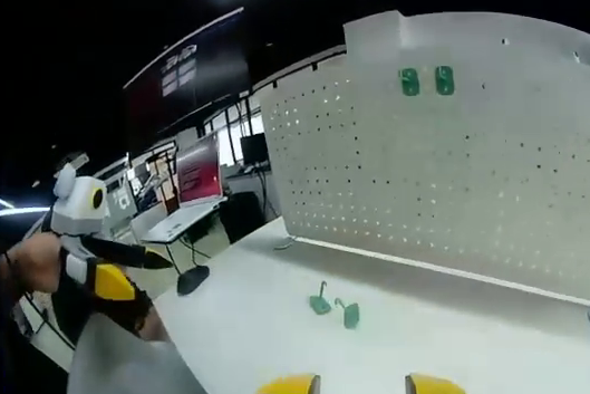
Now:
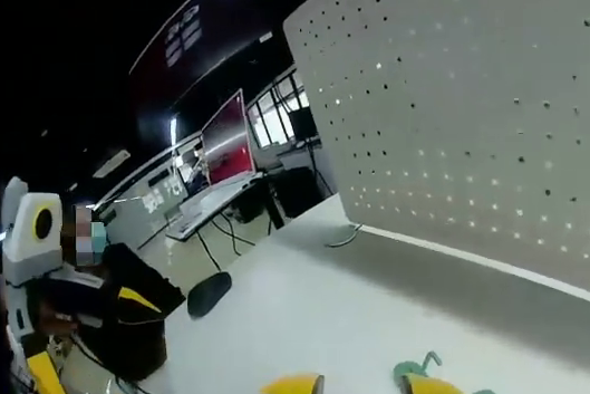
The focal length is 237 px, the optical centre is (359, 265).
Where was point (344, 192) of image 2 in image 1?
[288, 216]
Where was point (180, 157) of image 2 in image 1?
[132, 170]
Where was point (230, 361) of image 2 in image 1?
[216, 311]
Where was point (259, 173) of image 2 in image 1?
[225, 197]
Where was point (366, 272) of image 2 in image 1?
[297, 261]
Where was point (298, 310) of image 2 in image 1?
[258, 281]
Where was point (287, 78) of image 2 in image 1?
[242, 101]
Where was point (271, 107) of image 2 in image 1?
[223, 127]
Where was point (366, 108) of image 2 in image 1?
[302, 167]
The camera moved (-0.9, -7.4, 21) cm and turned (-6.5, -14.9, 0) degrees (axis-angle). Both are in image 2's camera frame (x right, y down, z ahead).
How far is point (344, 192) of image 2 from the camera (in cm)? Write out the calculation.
Match in image 1: (288, 216)
Lens distortion: small
Without the rotation = (288, 216) rotated by (6.5, 14.9, 0) degrees = (351, 190)
Parallax in x = 351 − 344 = 7 px, too small to triangulate
Depth by eye ≈ 35.5 cm
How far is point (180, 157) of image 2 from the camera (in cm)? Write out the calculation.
Match in image 1: (132, 170)
Lens distortion: too large to triangulate
Depth by eye ≈ 408.3 cm
